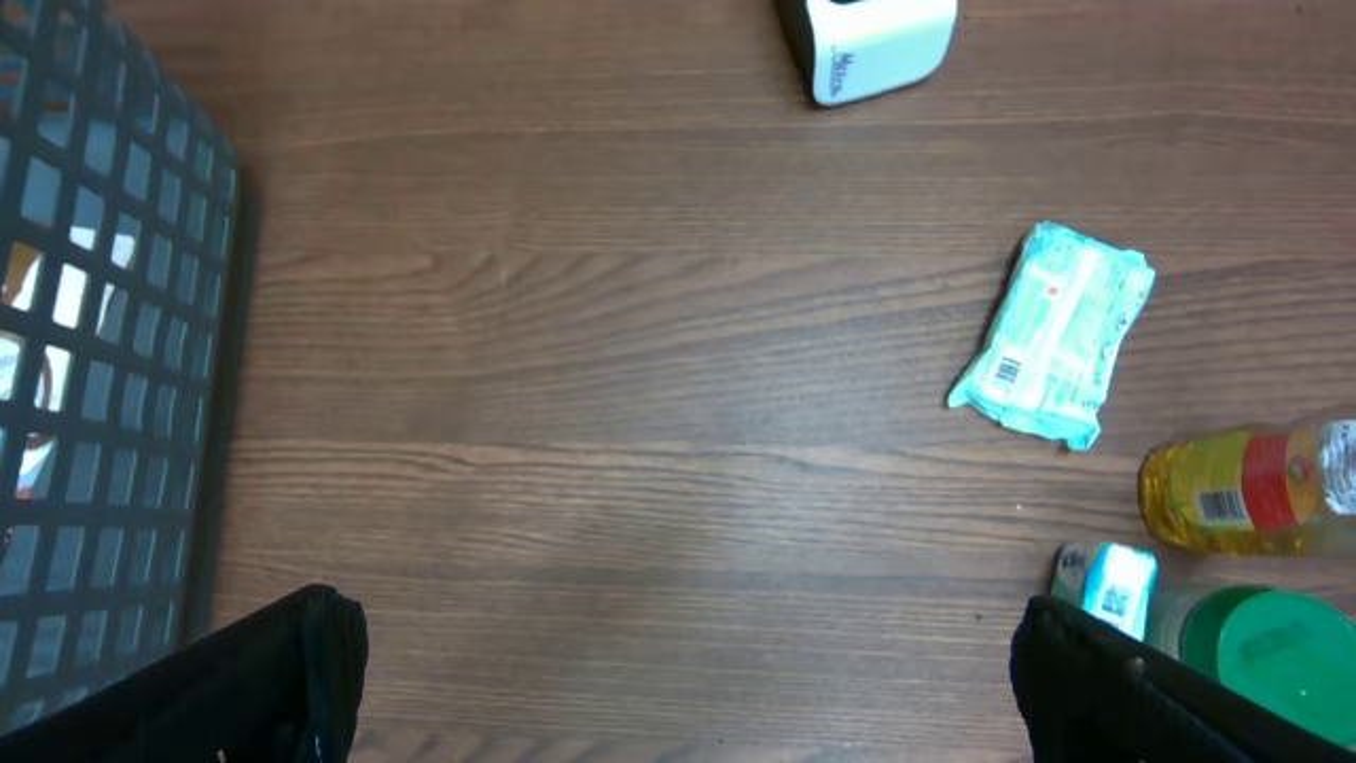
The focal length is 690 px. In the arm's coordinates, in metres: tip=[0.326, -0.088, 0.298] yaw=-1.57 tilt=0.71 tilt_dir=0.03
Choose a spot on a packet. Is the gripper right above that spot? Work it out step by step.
Packet: at (1054, 335)
Spot straight below the gripper: (688, 576)
Error right in the image ≈ 0.207 m
Error up in the image ≈ 0.133 m
Image right, in the arm's axes = (cos(yaw), sin(yaw)) = (cos(-1.57), sin(-1.57)) = (0.001, -1.000)
Image up, in the arm's axes = (-sin(yaw), cos(yaw)) = (1.000, 0.001)
Move = error right · image right + error up · image up = 0.207 · (0.001, -1.000) + 0.133 · (1.000, 0.001) = (0.133, -0.207) m
Target = tip + move = (0.326, -0.088) + (0.133, -0.207) = (0.459, -0.295) m
Length of the move = √(0.133² + (-0.207)²) = 0.246 m
Lined up (within 0.02 m)? 0.246 ≥ 0.02, so no
